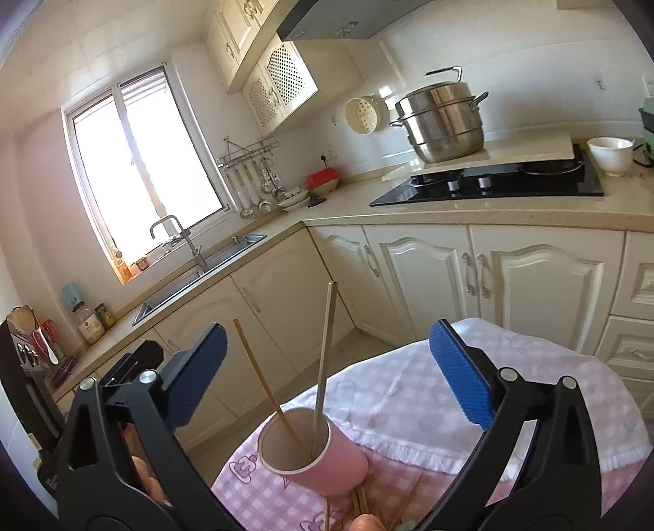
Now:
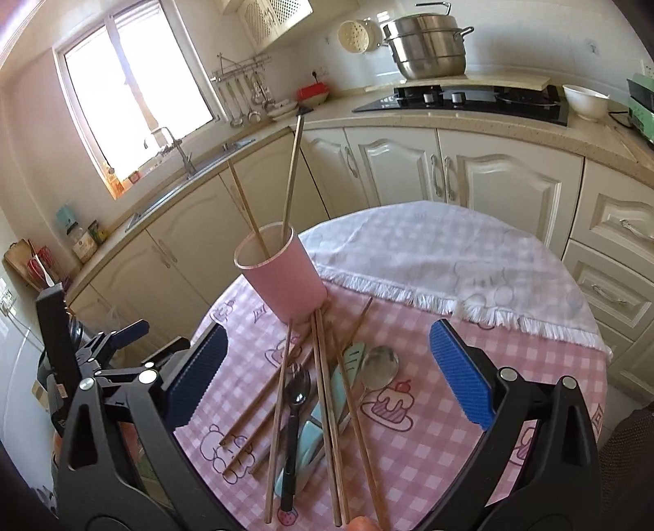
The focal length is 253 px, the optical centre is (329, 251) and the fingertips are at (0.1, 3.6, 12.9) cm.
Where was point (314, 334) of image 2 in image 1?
[357, 511]
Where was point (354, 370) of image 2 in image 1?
out of view
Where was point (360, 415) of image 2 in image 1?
out of view
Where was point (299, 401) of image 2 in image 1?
out of view
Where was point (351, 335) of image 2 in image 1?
[400, 513]
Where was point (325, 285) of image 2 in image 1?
[365, 453]
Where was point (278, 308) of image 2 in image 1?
[313, 489]
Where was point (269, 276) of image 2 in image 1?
[308, 476]
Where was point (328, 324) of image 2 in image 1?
[372, 501]
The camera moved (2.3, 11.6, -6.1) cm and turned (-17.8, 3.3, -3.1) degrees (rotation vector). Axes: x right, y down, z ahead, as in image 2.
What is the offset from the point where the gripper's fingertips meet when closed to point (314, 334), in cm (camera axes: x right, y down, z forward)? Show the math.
Same point in image 1: (357, 511)
Lens distortion: too large to triangulate
Depth ≈ 29.6 cm
Right of the camera ≈ -1.9 cm
Down from the camera ≈ 10.1 cm
Offset = (right, down, depth) - fingertips = (-1.9, 10.1, 29.6) - (0.1, 3.6, 12.9) = (-2.0, 6.5, 16.7) cm
Would closing now pinch that exact spot? no
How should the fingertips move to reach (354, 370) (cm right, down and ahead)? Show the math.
Same point in image 1: out of view, so can't triangulate
Depth ≈ 24.3 cm
Right of the camera ≈ 2.6 cm
Down from the camera ≈ 12.5 cm
Offset = (right, down, depth) - fingertips = (2.6, 12.5, 24.3) - (0.1, 3.6, 12.9) = (2.5, 8.9, 11.4) cm
Would closing now pinch that exact spot? no
